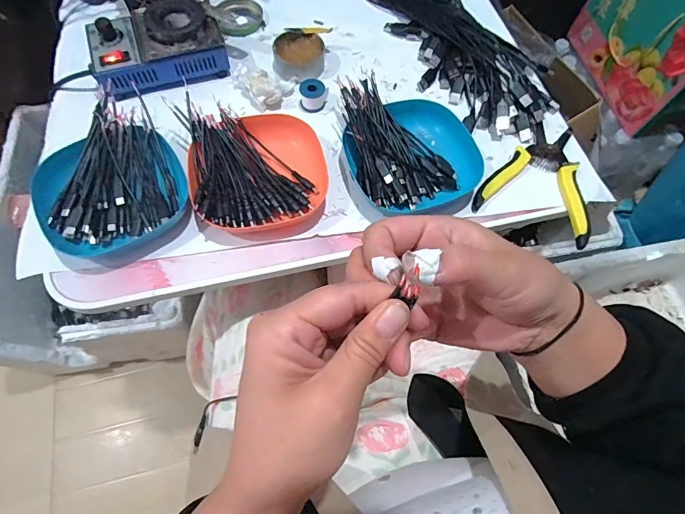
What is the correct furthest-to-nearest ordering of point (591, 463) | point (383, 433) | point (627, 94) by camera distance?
point (627, 94) > point (383, 433) > point (591, 463)

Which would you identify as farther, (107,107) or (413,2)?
(413,2)

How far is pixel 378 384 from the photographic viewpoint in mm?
445

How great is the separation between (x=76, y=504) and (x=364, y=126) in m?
0.857

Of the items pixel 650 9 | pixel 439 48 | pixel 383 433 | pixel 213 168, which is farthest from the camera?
pixel 650 9

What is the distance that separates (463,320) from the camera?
0.828 ft

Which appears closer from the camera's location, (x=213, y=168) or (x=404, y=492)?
(x=404, y=492)

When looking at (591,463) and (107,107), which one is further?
(107,107)

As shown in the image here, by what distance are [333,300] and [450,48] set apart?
0.452m

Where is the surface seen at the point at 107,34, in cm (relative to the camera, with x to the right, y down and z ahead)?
(-26.9, -25.5, 46.6)

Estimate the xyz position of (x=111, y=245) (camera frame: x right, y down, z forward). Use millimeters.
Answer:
(-229, -12, 401)

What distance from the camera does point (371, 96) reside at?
44.7 cm

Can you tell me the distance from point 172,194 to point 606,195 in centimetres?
47.1

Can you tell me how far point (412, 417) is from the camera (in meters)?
0.368

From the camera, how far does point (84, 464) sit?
0.786 meters

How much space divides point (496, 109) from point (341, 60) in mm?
210

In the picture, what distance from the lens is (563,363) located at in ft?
0.853

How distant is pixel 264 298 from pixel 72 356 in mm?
574

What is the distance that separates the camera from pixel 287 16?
22.15 inches

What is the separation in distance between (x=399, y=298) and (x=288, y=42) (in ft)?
1.452

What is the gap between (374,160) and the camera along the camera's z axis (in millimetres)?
422

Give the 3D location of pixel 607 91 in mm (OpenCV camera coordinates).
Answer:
(587, -367, 901)

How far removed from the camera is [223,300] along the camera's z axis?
51.4 cm
